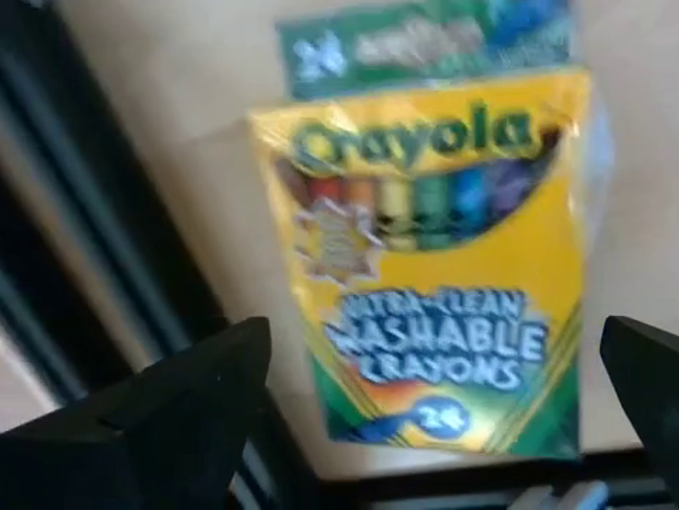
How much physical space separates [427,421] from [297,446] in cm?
8.4

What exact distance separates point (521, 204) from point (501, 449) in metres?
0.07

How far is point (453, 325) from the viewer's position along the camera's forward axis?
0.365ft

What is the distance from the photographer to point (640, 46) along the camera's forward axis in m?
0.10

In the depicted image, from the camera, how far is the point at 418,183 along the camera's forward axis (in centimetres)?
10.1

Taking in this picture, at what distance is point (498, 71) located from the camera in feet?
0.36

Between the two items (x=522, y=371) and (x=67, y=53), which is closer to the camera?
(x=522, y=371)

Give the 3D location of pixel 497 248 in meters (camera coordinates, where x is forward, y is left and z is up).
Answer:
(0.100, -0.036, 0.001)

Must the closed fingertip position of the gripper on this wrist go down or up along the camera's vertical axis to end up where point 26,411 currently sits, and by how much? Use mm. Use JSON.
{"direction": "down", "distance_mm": 48}

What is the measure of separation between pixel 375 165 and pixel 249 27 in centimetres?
6.0

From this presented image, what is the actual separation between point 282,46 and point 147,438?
10.4 cm

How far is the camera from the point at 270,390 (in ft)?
0.61

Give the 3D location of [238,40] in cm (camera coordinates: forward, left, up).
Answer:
(13.1, 2.8, 6.0)

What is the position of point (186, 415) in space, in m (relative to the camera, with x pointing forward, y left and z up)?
(0.073, 0.023, -0.025)

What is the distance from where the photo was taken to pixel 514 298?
0.337 ft

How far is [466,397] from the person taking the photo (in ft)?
0.39

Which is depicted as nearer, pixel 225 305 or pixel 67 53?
pixel 67 53

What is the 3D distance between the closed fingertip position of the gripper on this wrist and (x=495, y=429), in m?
0.04

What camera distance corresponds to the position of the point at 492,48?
11.0 centimetres

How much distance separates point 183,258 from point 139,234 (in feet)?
0.05

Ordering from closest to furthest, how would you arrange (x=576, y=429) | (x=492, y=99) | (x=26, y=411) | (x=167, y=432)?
(x=167, y=432) → (x=492, y=99) → (x=576, y=429) → (x=26, y=411)

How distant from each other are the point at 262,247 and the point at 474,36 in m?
0.09

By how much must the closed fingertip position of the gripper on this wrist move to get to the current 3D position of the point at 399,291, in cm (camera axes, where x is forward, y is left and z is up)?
(0.5, 0.6, 1.1)

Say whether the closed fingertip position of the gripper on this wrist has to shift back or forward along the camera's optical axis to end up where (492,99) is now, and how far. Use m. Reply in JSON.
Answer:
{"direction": "back", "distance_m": 0.018}

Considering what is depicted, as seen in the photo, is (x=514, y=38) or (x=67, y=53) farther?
(x=67, y=53)

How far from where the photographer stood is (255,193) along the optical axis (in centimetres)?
15.0

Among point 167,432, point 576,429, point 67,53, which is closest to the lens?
point 167,432
